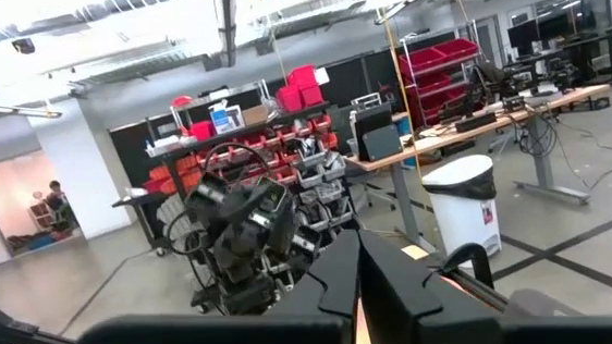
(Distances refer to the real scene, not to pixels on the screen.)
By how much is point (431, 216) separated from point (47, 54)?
14.342 ft

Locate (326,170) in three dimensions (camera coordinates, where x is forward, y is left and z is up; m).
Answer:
(2.237, -0.131, 0.009)

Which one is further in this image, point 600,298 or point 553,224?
point 553,224

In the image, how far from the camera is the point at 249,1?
432.9 cm

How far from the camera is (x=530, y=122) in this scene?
2.59m

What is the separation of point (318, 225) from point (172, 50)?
334.0 centimetres

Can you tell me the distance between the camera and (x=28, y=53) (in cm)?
388.2

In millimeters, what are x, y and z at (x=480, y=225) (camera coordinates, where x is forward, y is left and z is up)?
(2085, -1066, -329)

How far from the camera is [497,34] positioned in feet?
16.15

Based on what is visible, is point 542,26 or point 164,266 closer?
point 164,266

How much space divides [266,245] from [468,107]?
2645 millimetres

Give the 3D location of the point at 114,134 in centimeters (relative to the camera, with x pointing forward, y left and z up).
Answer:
(453.9, 240.5, 47.0)

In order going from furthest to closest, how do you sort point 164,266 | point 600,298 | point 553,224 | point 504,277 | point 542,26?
point 542,26 → point 164,266 → point 553,224 → point 504,277 → point 600,298

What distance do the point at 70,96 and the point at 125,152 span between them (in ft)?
4.20

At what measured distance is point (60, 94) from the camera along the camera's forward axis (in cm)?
482.3

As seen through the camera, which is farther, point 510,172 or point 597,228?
point 510,172

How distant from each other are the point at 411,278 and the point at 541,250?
8.222ft

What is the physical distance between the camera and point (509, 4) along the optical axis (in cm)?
488.5

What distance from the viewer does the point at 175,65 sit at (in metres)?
4.91

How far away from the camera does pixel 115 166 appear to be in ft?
16.81

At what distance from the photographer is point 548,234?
2.22m

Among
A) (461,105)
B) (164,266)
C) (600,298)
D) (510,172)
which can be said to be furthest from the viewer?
(164,266)

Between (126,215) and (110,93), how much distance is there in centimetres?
173.4
